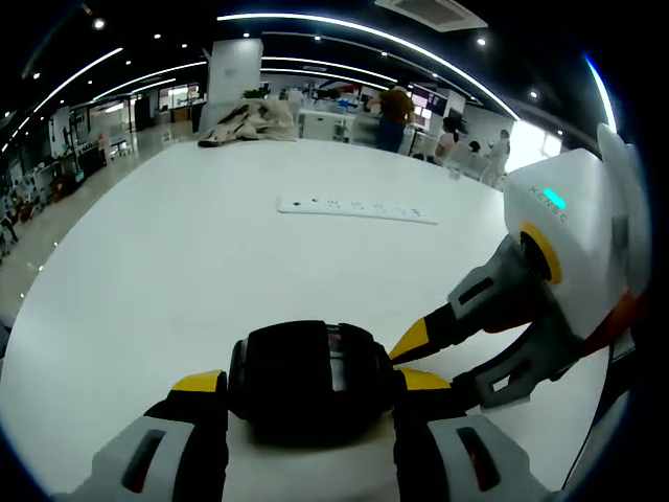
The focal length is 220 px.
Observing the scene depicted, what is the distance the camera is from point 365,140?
9.169 feet

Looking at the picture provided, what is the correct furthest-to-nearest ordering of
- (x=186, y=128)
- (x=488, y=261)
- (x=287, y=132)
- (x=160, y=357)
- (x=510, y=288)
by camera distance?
(x=186, y=128), (x=287, y=132), (x=160, y=357), (x=488, y=261), (x=510, y=288)

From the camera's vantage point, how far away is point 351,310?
20.8 centimetres

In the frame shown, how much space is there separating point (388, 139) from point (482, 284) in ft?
9.402

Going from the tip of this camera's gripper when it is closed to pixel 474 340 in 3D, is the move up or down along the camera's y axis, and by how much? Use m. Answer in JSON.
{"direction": "down", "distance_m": 0.025}

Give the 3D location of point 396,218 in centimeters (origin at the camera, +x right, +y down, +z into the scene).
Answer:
(13.1, -8.1, 36.6)

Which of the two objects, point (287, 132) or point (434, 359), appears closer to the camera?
point (434, 359)

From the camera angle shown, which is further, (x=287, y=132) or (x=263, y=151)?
(x=287, y=132)

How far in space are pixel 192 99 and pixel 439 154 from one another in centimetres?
557.0

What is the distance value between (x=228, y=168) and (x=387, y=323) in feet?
1.493

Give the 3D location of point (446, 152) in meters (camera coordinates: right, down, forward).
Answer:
(1.595, -1.430, 2.235)

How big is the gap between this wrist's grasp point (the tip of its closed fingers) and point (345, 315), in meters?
0.090

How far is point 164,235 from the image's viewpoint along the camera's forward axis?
246 millimetres

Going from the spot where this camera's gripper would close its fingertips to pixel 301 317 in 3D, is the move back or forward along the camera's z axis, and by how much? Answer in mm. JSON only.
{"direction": "forward", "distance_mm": 79}

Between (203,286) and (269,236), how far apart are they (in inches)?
4.17

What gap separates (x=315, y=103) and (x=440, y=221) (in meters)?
5.422

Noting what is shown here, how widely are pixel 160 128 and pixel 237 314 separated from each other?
20.472 feet

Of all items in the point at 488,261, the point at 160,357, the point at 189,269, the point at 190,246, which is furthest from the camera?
the point at 190,246

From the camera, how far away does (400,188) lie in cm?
49.3

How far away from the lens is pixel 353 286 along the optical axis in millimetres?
232

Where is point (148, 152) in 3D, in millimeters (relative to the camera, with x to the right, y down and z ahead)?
(-3272, -2139, 2872)

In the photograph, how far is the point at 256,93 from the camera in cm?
250.3

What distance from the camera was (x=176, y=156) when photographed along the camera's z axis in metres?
0.514

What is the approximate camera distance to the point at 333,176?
47.2cm

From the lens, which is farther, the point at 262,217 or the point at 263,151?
the point at 263,151

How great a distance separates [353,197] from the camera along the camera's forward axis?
0.401 metres

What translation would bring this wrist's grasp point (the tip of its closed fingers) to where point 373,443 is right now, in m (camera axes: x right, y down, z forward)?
(0.034, 0.069, 0.002)
